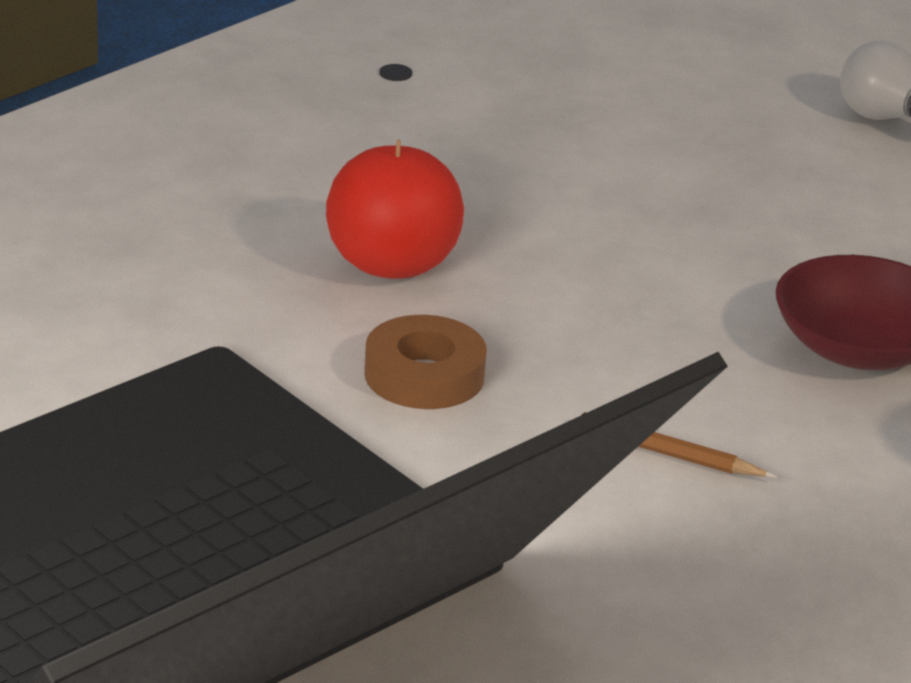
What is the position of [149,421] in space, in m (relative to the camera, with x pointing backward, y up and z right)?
(-1.404, -0.042, -0.161)

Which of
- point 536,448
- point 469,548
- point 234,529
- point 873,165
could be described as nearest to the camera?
point 536,448

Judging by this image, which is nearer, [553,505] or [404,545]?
[404,545]

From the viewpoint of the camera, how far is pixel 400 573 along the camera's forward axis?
1172 mm

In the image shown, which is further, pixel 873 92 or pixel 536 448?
pixel 873 92

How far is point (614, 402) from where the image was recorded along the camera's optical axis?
3.685 ft

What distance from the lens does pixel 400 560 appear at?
1139mm

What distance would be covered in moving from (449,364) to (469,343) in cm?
2.5

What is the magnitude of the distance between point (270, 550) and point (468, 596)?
100mm

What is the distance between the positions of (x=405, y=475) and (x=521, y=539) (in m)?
0.11

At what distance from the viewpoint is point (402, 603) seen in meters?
1.26

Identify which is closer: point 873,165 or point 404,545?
point 404,545

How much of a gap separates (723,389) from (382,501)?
0.760 feet

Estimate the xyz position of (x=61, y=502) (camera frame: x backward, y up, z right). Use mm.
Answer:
(-1339, -81, -198)

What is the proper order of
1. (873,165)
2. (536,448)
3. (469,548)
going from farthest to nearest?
(873,165) > (469,548) > (536,448)

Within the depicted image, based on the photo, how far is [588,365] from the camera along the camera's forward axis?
149.6 centimetres

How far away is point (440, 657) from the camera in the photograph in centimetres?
127.3

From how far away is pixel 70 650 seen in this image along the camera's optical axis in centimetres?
124.2

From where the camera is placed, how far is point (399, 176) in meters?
1.52

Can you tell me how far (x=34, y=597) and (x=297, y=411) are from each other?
0.21 meters

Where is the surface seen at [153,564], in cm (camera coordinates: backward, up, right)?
(-130.0, -10.9, -14.7)

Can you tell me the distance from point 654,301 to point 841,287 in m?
0.11

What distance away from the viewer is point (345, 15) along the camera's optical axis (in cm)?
185.6
